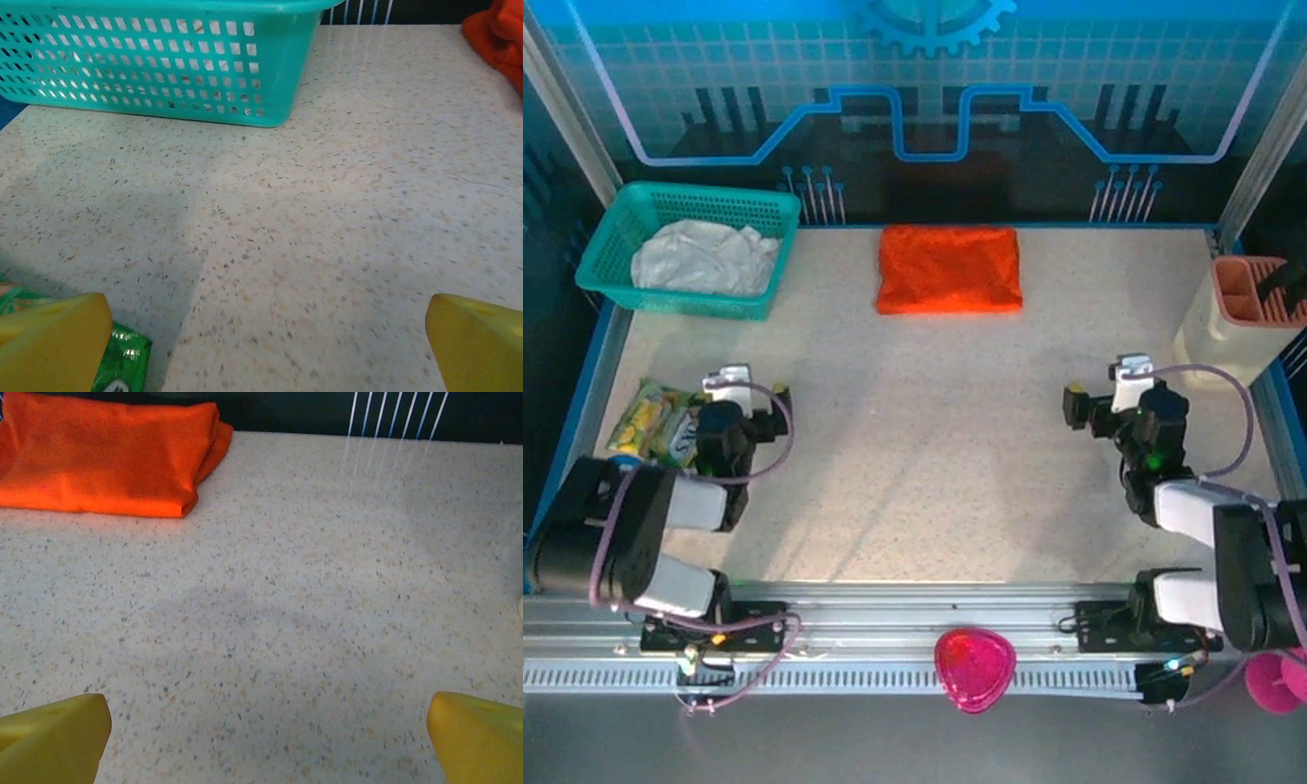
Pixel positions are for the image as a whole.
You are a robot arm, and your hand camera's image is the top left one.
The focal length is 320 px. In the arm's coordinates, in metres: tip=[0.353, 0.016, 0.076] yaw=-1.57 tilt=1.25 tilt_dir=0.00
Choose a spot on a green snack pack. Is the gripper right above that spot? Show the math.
Green snack pack: at (121, 364)
Where the gripper would land: (269, 376)
Gap right in the image ≈ -0.063 m
Gap up in the image ≈ 0.002 m
Image right, in the arm's axes = (cos(yaw), sin(yaw)) = (cos(-1.57), sin(-1.57)) = (0.001, -1.000)
Image up, in the arm's axes = (-sin(yaw), cos(yaw)) = (1.000, 0.001)
Move = gap right * image right + gap up * image up = -0.063 * (0.001, -1.000) + 0.002 * (1.000, 0.001) = (0.002, 0.063) m
New position = tip + move = (0.353, 0.016) + (0.002, 0.063) = (0.355, 0.079) m
Distance to move = sqrt(0.002^2 + 0.063^2) = 0.063 m
Lined up (within 0.02 m)? 0.063 >= 0.02, so no
